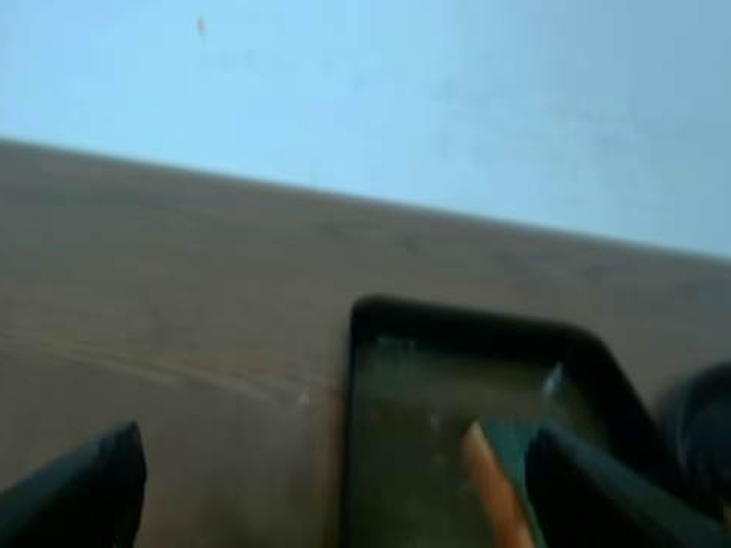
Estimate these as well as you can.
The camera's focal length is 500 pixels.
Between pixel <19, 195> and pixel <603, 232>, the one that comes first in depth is pixel <19, 195>.
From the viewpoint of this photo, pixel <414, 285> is 464 mm away.
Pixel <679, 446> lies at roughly 328 mm from the camera.
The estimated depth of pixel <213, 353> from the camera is 340 mm.
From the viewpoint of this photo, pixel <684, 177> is 586 mm away.
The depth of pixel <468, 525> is 262 mm.
